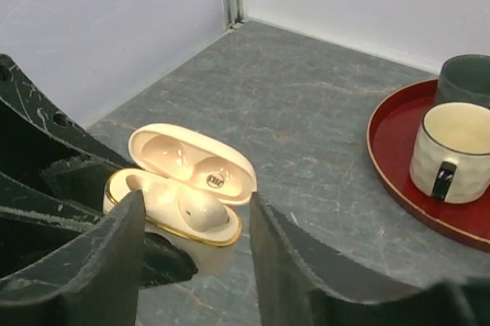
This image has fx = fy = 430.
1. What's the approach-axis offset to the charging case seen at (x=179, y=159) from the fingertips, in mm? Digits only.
25
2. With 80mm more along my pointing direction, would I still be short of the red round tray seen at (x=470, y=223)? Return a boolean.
True
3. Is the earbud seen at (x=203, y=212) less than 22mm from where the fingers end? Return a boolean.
True
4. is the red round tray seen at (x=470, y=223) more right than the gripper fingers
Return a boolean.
True
